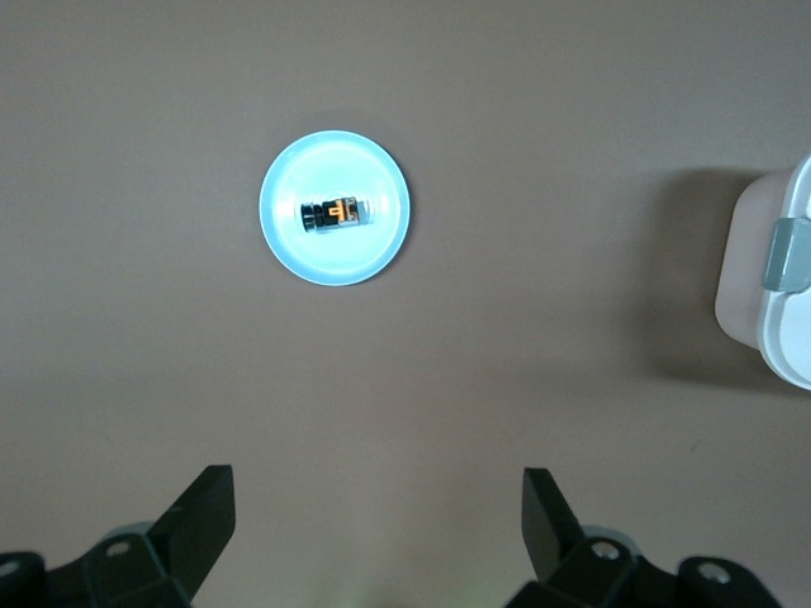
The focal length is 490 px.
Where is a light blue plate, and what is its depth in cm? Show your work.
Position in the image: (331, 165)
Endpoints: (334, 131), (334, 285)
Apparent size = 285 - 131 = 154 px
True size ≈ 18.4 cm
Depth = focal length × true size / apparent size = 490 × 18.4 / 154 = 58.5 cm
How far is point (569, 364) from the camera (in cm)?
61.3
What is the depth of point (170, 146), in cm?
61.3
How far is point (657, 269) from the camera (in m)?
0.589
